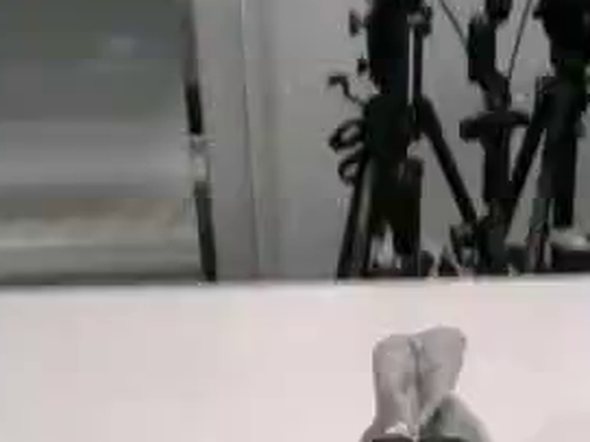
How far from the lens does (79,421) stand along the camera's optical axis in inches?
14.36

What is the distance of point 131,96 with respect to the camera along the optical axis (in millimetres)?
1277

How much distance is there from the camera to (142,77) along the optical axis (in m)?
1.27

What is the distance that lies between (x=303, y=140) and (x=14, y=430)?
1.14 m

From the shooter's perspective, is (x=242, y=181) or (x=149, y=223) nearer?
(x=149, y=223)

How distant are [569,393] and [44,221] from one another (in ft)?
2.90

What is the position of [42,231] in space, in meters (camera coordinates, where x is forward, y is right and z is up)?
(1.027, -0.333, -0.018)

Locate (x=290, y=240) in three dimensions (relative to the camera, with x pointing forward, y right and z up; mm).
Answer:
(1489, -4, -42)

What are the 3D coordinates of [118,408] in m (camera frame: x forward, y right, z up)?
(0.377, -0.089, -0.096)

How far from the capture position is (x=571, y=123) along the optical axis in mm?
1045

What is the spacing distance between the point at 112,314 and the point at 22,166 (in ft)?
2.90

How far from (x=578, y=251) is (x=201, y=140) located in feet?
2.06

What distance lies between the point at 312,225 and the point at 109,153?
415 mm

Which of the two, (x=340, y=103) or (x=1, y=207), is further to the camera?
(x=340, y=103)

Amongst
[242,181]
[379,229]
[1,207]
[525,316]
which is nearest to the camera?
[525,316]

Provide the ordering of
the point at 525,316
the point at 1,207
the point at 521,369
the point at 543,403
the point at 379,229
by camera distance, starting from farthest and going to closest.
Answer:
the point at 1,207, the point at 379,229, the point at 525,316, the point at 521,369, the point at 543,403

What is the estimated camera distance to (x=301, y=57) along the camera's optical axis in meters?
1.45

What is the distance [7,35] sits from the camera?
126.9 centimetres

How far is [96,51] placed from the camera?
126.5 centimetres

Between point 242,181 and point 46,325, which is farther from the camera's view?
point 242,181

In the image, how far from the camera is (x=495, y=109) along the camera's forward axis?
0.99 m

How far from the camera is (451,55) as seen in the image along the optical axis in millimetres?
1438

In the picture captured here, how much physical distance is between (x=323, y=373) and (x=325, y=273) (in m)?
1.11
